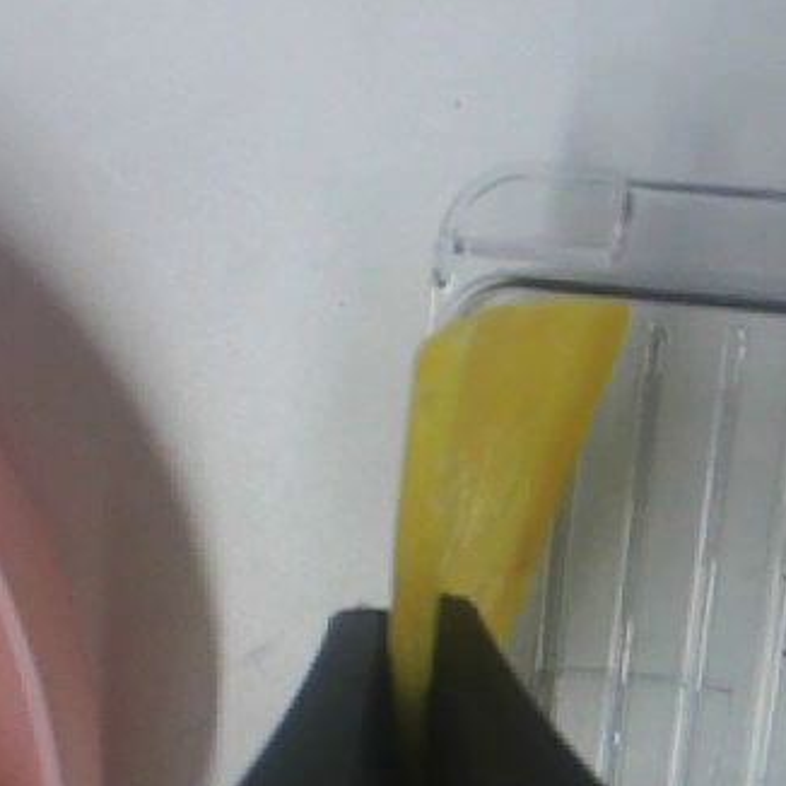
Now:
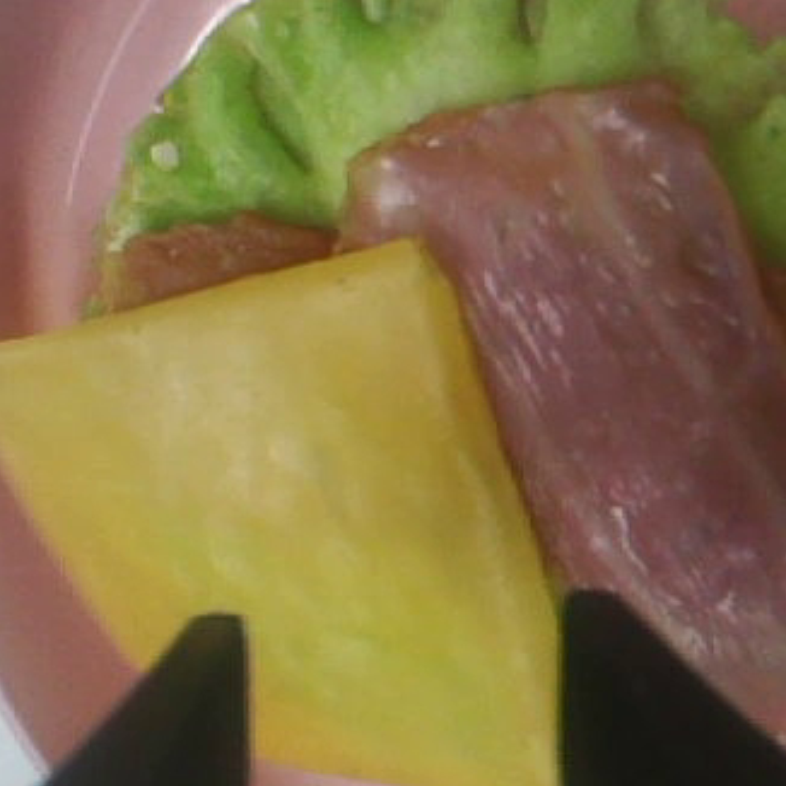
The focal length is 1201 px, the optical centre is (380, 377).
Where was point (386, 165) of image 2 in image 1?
out of view
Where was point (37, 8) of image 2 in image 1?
out of view
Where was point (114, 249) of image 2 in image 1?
out of view
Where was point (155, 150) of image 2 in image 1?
out of view
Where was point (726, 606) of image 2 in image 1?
out of view
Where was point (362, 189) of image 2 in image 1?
out of view
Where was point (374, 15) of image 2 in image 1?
out of view
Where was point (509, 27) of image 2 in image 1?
out of view
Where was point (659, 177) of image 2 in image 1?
out of view
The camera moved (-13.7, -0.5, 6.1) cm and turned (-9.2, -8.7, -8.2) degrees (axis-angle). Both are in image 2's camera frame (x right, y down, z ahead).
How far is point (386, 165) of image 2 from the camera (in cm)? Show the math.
Match in image 1: out of view, so can't triangulate
Estimated depth ≈ 15.1 cm
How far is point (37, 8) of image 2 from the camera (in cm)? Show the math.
Match in image 1: out of view, so can't triangulate
Estimated depth ≈ 17.4 cm
